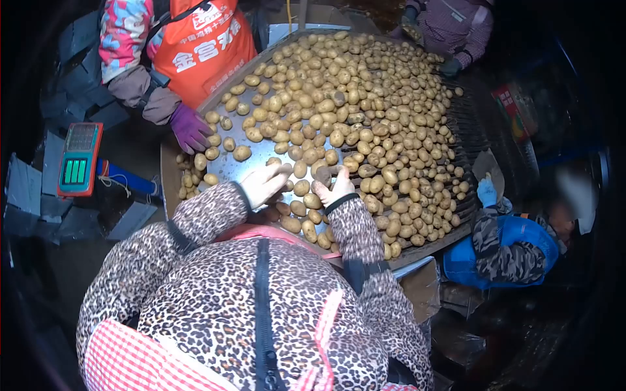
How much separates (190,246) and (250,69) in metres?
0.62

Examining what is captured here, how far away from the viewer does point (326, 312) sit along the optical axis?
0.539ft

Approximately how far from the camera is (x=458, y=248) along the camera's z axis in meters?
0.67

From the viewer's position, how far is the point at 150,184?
72.8 cm

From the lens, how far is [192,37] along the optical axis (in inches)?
13.26

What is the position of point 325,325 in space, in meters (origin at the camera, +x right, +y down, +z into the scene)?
(0.016, 0.113, 0.153)

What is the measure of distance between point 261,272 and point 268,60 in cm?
73.1

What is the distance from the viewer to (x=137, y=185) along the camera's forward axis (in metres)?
0.70

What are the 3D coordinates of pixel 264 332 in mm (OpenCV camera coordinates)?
(-38, 116, 142)

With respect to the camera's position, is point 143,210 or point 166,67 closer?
point 166,67

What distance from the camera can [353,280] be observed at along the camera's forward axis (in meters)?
0.34

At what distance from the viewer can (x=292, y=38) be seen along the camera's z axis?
63.0 centimetres

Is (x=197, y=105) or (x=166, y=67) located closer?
(x=166, y=67)

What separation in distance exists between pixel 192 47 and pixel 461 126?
1.17m

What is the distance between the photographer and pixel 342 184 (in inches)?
15.93

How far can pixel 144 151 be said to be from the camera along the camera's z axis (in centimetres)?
90.3

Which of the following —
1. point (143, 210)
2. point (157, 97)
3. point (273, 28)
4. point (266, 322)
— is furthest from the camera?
point (143, 210)

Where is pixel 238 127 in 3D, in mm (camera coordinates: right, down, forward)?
(-223, -229, 595)

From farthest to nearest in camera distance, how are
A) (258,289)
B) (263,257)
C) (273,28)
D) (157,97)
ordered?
(273,28)
(157,97)
(263,257)
(258,289)

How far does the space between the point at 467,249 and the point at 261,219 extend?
821 millimetres

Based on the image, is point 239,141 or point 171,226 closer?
point 171,226

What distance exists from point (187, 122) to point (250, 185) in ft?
0.96

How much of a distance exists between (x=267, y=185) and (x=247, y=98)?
0.44 m
